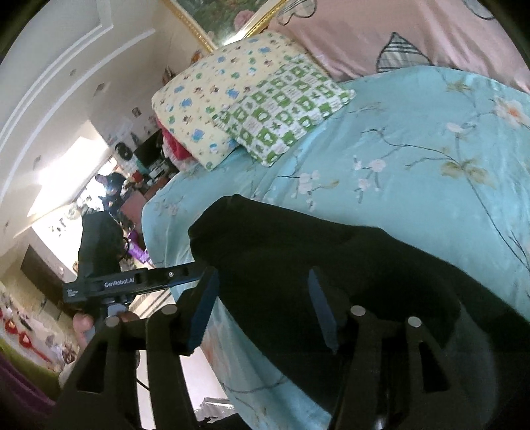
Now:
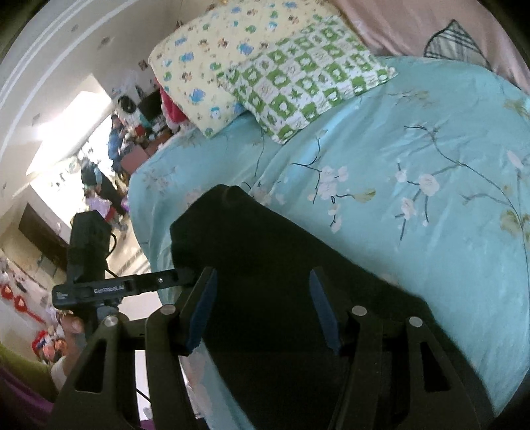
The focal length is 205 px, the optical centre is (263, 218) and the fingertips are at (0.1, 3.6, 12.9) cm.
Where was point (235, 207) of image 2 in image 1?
[239, 207]
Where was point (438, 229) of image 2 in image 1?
[387, 189]
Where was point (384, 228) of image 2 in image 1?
[347, 199]
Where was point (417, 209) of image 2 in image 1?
[370, 182]
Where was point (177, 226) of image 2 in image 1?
[193, 228]
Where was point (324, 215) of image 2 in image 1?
[303, 203]
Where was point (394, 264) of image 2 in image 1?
[356, 218]
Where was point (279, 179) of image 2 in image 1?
[269, 188]
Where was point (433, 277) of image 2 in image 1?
[387, 218]
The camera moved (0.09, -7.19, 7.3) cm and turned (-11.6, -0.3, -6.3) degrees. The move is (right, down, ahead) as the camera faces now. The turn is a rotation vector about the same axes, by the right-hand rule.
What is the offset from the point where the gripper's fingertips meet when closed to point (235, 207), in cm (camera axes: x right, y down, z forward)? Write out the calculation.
In image 1: (239, 207)
Lens distortion: small
Without the rotation = (239, 207) rotated by (11.6, 0.3, 6.3) degrees = (243, 162)
Parallax in y = 162 - 207 = -45 px
Pixels from centre = 162 - 218 = -56 px
Depth = (focal length × move down - pixels from centre × move ahead) / parallax = (205 × (-7.19) - (-56) × 7.3) / (-45) = (-1473.95 - (-408.8)) / (-45) = -1065.15 / (-45) = 23.7 cm
Right of the camera = (x - centre x) × depth / focal length = (235 - 263) × 23.7 / 205 = -3.2 cm
Down from the camera = (y - centre y) × depth / focal length = (207 - 218) × 23.7 / 205 = -1.3 cm
Offset = (right, down, depth) - fingertips = (-3.2, -1.3, 23.7) - (0.1, 3.6, 12.9) = (-3.3, -4.9, 10.8) cm
Between the fingers? no
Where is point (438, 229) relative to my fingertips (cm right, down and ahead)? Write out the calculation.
In image 1: (387, 189)
Lens distortion: too large to triangulate
Depth by eye ≈ 13.6 cm
Right of the camera ≈ 16.2 cm
Down from the camera ≈ 1.0 cm
Offset = (right, down, depth) - fingertips = (16.2, 1.0, 13.6) - (0.1, 3.6, 12.9) = (16.1, -2.6, 0.7) cm
Between the fingers? no
